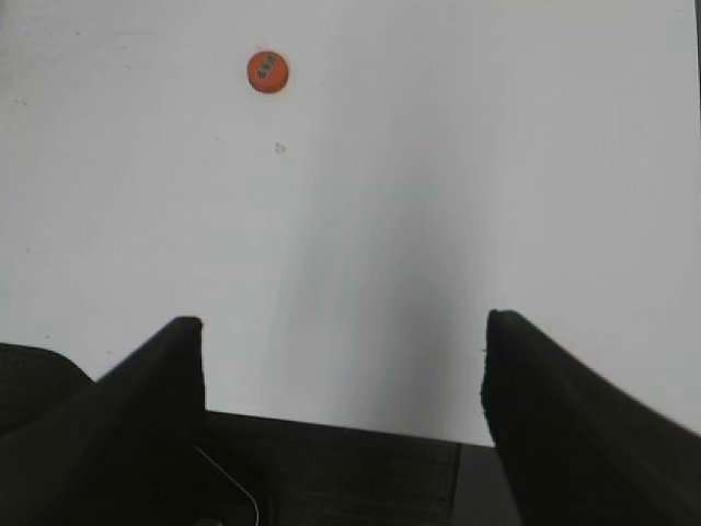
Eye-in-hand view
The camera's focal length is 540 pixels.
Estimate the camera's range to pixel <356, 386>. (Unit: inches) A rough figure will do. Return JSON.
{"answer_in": 14}
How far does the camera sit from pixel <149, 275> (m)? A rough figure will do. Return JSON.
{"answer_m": 0.36}
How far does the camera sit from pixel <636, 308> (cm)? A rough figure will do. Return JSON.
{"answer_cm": 37}
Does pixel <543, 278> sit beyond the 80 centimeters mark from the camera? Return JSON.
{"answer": false}
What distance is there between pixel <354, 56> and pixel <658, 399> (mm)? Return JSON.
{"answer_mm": 318}
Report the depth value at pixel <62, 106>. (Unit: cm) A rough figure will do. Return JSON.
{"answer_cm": 38}
